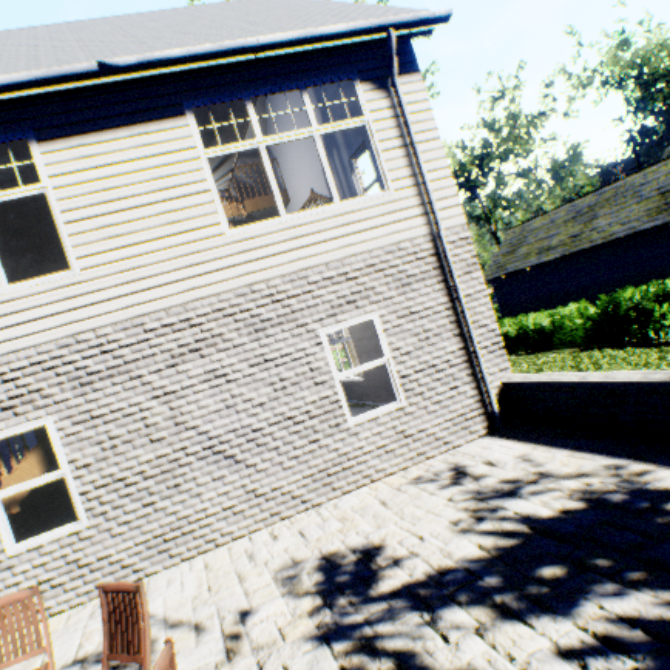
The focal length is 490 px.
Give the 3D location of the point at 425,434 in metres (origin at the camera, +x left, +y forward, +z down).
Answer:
(-1.45, 8.14, 1.65)

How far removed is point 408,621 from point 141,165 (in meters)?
6.62

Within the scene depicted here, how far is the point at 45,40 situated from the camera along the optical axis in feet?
30.5

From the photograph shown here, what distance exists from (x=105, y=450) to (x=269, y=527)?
261 centimetres

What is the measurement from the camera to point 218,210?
735 cm

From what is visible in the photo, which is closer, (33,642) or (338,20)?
(33,642)

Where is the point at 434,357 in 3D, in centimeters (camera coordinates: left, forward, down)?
(-162, 833, 39)

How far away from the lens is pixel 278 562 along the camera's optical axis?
5856 mm

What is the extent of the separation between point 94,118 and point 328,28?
3.72m

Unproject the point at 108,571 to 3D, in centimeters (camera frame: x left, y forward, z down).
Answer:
(311, 638, 326)

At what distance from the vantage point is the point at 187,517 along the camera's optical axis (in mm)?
6793

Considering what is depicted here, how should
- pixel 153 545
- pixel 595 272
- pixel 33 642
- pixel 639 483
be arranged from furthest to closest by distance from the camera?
pixel 595 272, pixel 153 545, pixel 639 483, pixel 33 642

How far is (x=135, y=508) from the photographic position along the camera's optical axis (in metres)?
6.57

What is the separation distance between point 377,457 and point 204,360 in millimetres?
3114

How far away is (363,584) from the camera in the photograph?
4.84m

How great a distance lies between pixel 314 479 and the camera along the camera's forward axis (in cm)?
746

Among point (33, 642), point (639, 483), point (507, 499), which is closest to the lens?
point (33, 642)

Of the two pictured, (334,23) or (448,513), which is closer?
(448,513)

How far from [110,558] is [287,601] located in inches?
119

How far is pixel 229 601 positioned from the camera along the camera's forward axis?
17.2 ft

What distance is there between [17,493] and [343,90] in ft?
31.8

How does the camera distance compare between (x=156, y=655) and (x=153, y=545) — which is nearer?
(x=156, y=655)

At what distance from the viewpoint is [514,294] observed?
25.7m
